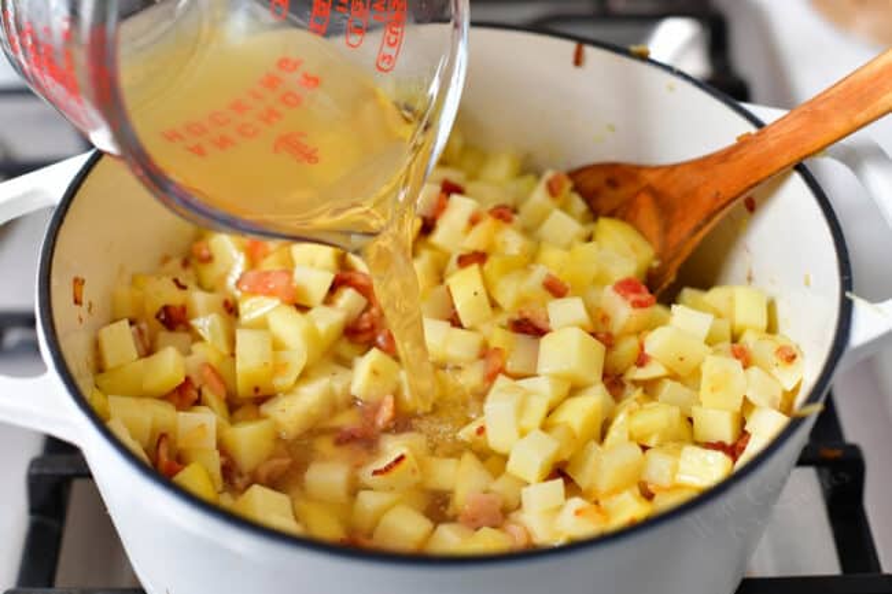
The diced potato at (301,406) width? A rough figure will do. Don't use digits.

Fifteen millimetres.

The diced potato at (301,406): how long? A rough figure will do. Don't use digits.

Twenty-three millimetres.

Which would the camera see as farther away: the diced potato at (301,406) or the pot rim?

The diced potato.

The pot rim length? A rough figure will do. Don't use digits.

Two hundred fifteen millimetres.

Give an estimate of the overall length of the chopped bacon piece at (269,284). A rough figure will do. Don't use digits.

Twenty-one millimetres.

Tell me how far into the scene the chopped bacon piece at (269,284) sits, measured from the camera. A rough figure will do. Don't use digits.

Six hundred forty-four millimetres.

